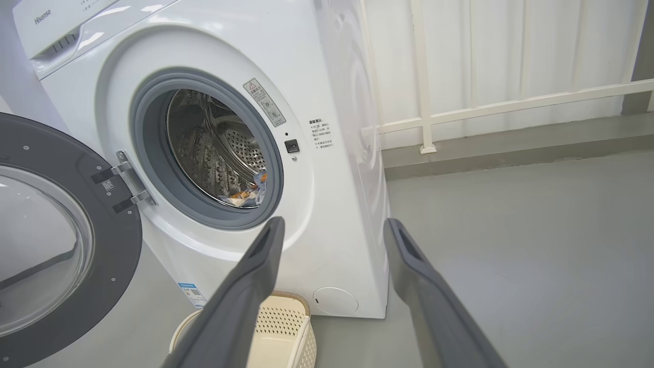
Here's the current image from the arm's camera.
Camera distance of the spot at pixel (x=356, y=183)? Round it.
42 cm
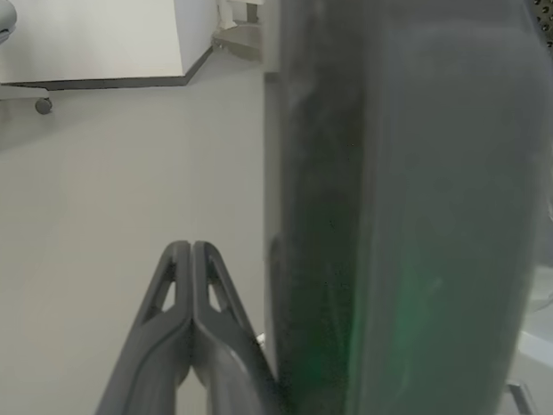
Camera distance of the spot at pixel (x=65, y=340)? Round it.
63 cm
